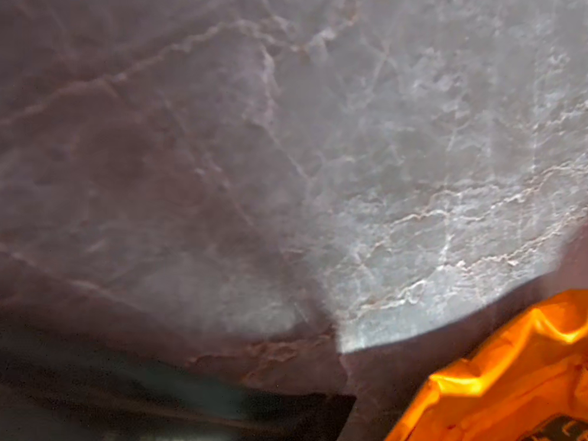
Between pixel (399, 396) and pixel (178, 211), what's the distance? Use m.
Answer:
The direct distance between pixel (399, 396) and pixel (178, 211) works out to 0.080 metres.
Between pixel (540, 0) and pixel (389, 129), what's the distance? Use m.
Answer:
The direct distance between pixel (540, 0) and pixel (389, 129) works out to 0.053 metres.
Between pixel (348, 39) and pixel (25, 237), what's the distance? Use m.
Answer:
The direct distance between pixel (348, 39) and pixel (25, 237) works out to 0.068 metres.
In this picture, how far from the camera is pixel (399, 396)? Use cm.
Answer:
The camera is separated from pixel (399, 396) by 11.3 centimetres.
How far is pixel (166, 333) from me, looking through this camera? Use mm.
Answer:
Pixel (166, 333) appears at a camera distance of 87 millimetres.
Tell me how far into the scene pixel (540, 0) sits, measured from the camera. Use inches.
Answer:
Looking through the camera, pixel (540, 0) is about 3.8 inches away.
